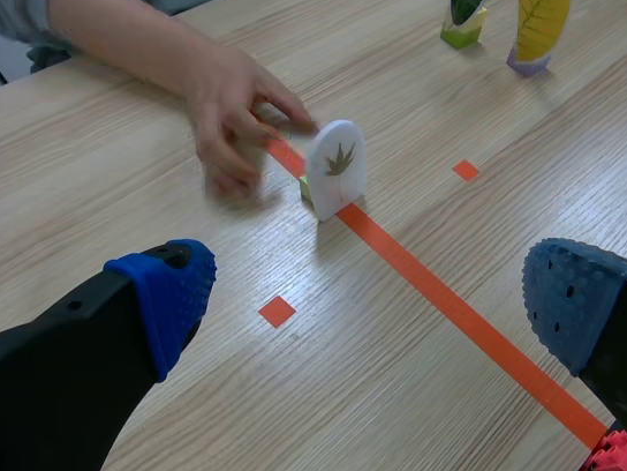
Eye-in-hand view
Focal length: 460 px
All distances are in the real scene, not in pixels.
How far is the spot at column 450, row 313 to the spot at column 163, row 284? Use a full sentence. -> The spot at column 450, row 313 and the spot at column 163, row 284 sit about 27.5cm from each other.
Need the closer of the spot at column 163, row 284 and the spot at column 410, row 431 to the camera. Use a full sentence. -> Of the spot at column 163, row 284 and the spot at column 410, row 431, the one in front from the camera's view is the spot at column 163, row 284.
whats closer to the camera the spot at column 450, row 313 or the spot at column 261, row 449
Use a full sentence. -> Of the spot at column 261, row 449 and the spot at column 450, row 313, the one nearer the lens is the spot at column 261, row 449.
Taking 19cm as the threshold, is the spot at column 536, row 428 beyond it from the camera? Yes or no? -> Yes
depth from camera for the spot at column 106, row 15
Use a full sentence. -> The spot at column 106, row 15 has a depth from the camera of 43.8cm.
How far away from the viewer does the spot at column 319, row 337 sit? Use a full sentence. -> From the lens, the spot at column 319, row 337 is about 32.5cm away.
